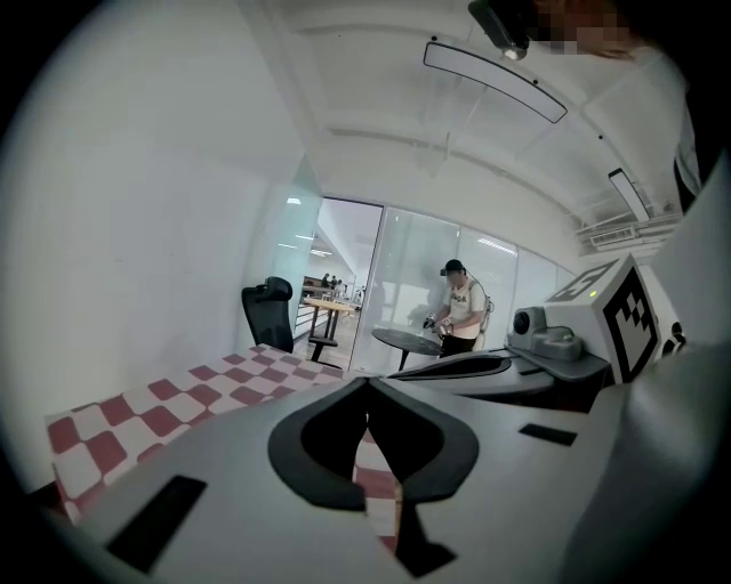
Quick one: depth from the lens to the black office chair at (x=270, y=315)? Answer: It's about 44.3 inches away.
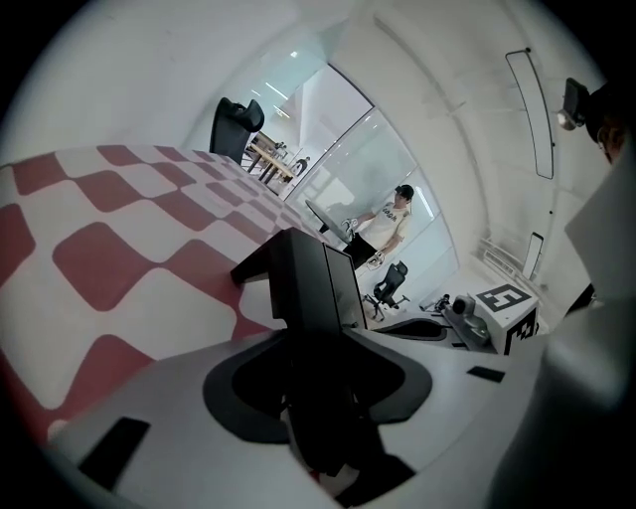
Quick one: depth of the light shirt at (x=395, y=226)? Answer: It's about 68.6 inches away.
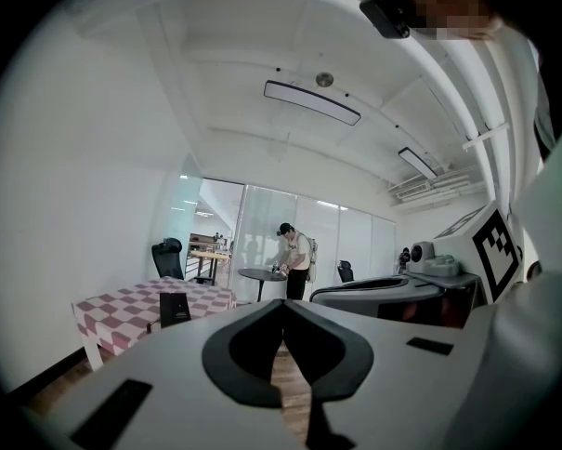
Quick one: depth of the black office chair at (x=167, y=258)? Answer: It's about 50.9 inches away.
